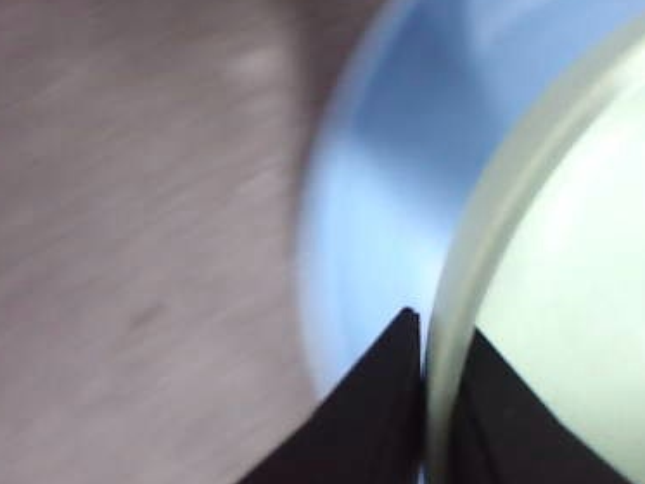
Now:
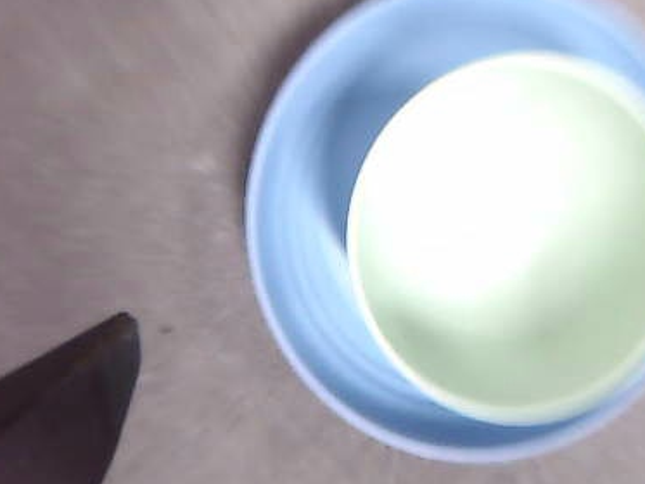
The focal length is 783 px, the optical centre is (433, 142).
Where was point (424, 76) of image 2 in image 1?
[629, 6]
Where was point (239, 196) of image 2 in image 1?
[315, 134]
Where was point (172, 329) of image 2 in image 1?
[177, 316]
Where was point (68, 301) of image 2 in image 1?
[23, 249]
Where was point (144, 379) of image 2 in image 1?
[123, 383]
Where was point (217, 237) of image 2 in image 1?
[269, 191]
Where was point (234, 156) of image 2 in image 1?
[318, 72]
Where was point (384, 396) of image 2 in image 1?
hidden
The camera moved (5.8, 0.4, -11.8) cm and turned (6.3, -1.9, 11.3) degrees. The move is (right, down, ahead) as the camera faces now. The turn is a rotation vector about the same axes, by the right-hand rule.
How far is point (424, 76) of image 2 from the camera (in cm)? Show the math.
Match in image 1: (629, 6)
Lens distortion: small
With the camera's turn undone = (629, 6) rotated by (-6.3, 1.9, -11.3) degrees = (631, 54)
Parallax in x = 631 − 424 = 207 px
Pixels from centre = 631 − 433 = 198 px
Depth = (focal length × move right − pixels from centre × move ahead) ÷ parallax = (783 × 5.8 − 198 × (-11.8)) ÷ 207 = (4541.4 − (-2336.4)) ÷ 207 = 6877.8 ÷ 207 = 33.2 cm
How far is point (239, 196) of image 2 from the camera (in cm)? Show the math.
Match in image 1: (315, 134)
Lens distortion: small
With the camera's turn undone = (315, 134) rotated by (-6.3, 1.9, -11.3) degrees = (350, 240)
Parallax in x = 350 − 239 = 111 px
Pixels from centre = 350 − 433 = -83 px
Depth = (focal length × move right − pixels from centre × move ahead) ÷ parallax = (783 × 5.8 − (-83) × (-11.8)) ÷ 111 = (4541.4 − 979.4) ÷ 111 = 3562 ÷ 111 = 32.1 cm
